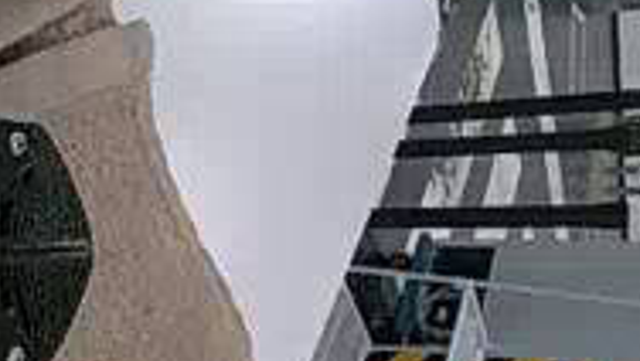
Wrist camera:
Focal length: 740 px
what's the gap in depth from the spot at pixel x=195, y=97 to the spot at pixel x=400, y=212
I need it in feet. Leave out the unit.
6.0
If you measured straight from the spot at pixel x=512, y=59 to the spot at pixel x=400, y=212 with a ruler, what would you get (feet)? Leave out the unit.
9.7
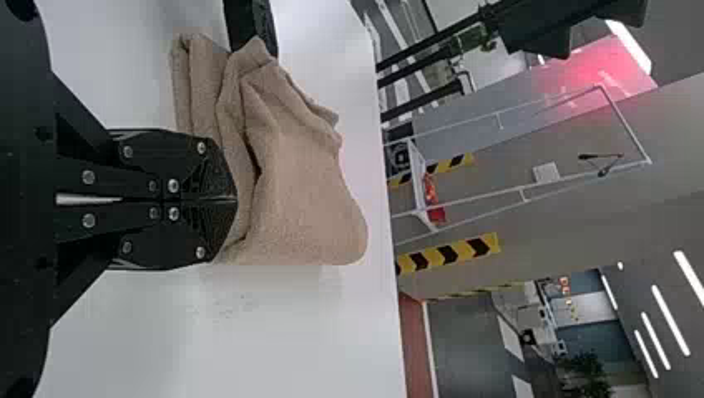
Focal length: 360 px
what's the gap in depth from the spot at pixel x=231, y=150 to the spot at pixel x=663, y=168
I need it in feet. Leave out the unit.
5.0
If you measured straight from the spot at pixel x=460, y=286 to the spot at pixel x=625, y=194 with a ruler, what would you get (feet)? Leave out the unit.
3.9
